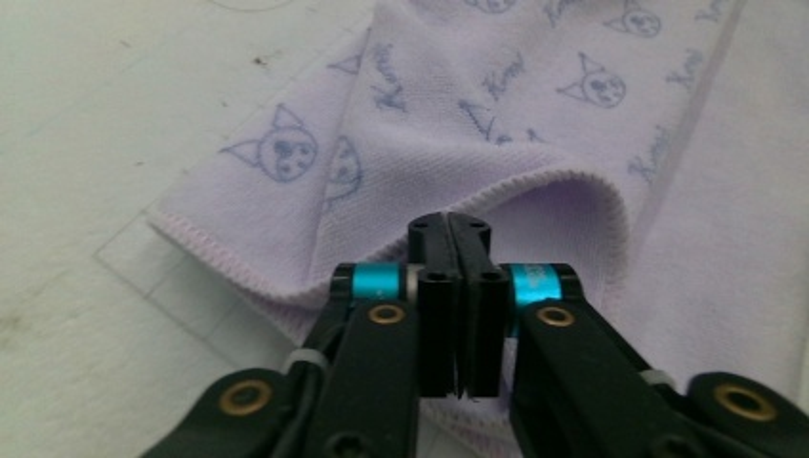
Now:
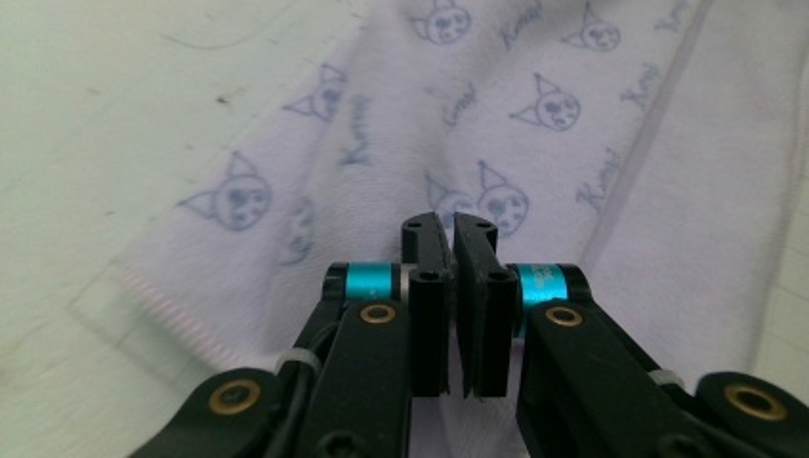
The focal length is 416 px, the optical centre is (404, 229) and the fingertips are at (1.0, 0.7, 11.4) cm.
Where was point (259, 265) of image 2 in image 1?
[305, 217]
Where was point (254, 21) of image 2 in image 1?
out of view
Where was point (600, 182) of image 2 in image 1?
[651, 156]
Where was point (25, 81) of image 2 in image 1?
[54, 29]
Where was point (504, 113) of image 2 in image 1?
[551, 87]
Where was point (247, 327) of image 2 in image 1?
[292, 277]
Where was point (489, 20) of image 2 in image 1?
out of view
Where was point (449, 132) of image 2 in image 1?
[498, 98]
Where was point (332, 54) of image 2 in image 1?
[372, 25]
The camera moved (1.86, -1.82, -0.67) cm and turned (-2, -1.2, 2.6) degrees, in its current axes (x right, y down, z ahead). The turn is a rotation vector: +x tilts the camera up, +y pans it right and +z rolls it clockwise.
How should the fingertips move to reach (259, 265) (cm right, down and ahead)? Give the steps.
In image 1: (305, 217)
Lens distortion: small
Corrected for the turn = (305, 217) rotated by (2, 1.2, -2.6) degrees = (313, 207)
Parallax in y = 207 - 265 = -58 px
Pixels from centre = 207 - 229 = -22 px
Depth = (focal length * move down - pixels from centre * move ahead) / parallax = (416 * (-1.82) - (-22) * (-0.67)) / (-58) = (-757.12 - 14.74) / (-58) = -771.86 / (-58) = 13.3 cm
Right of the camera = (x - centre x) * depth / focal length = (259 - 404) * 13.3 / 416 = -4.6 cm
Down from the camera = (y - centre y) * depth / focal length = (265 - 229) * 13.3 / 416 = 1.2 cm
Offset = (right, down, depth) - fingertips = (-4.6, 1.2, 13.3) - (1.0, 0.7, 11.4) = (-5.6, 0.5, 1.9) cm
Is that point where the fingertips would close? no
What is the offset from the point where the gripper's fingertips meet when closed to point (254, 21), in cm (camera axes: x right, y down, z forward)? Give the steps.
In image 1: out of view, so can't triangulate
Depth ≈ 20.5 cm
Right of the camera = (x - centre x) * depth / focal length = (254 - 404) * 20.5 / 416 = -7.4 cm
Down from the camera = (y - centre y) * depth / focal length = (21 - 229) * 20.5 / 416 = -10.2 cm
Offset = (right, down, depth) - fingertips = (-7.4, -10.2, 20.5) - (1.0, 0.7, 11.4) = (-8.4, -10.9, 9.1) cm
Is that point where the fingertips would close? no
